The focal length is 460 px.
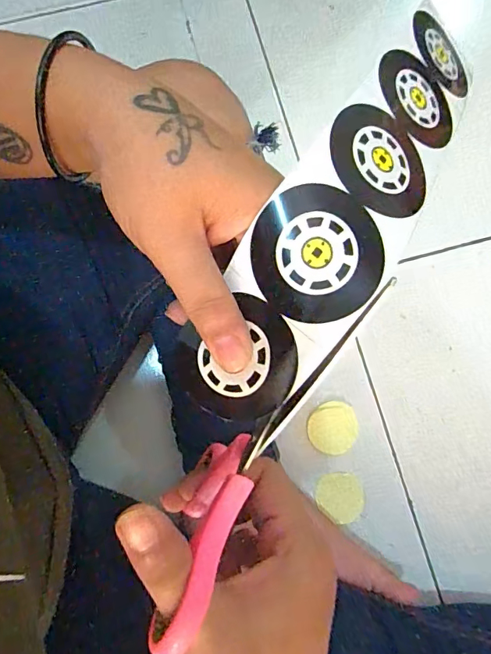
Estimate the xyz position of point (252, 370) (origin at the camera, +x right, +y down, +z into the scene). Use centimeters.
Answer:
(0.2, 1.5, 17.0)

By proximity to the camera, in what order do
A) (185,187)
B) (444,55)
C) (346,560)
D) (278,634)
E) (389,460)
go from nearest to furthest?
(185,187) → (278,634) → (444,55) → (346,560) → (389,460)

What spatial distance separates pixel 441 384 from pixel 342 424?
0.12m

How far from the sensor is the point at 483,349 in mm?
510

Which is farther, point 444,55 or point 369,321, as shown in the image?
point 369,321

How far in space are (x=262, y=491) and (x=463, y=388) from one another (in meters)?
0.37

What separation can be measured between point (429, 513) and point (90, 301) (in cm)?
38.9

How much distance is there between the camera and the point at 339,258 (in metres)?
0.16

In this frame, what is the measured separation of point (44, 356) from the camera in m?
0.36

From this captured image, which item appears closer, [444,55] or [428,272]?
[444,55]

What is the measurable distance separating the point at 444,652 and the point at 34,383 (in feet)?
1.26

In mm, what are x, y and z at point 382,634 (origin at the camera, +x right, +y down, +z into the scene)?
(106, 238, 389)

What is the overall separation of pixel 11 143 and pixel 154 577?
0.18m

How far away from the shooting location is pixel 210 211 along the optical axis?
0.16 meters

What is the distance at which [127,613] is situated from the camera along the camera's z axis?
34.6 centimetres

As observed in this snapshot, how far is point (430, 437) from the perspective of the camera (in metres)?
0.50

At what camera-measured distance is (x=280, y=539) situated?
19.3 cm

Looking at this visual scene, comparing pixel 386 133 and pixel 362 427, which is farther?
pixel 362 427

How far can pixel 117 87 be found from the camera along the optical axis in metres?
0.16

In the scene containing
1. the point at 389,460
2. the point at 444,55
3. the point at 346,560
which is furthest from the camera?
the point at 389,460

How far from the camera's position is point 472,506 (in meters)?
0.49

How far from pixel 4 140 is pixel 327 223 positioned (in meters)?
0.14

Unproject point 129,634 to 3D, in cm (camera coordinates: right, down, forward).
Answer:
(-8.2, 21.2, 33.8)
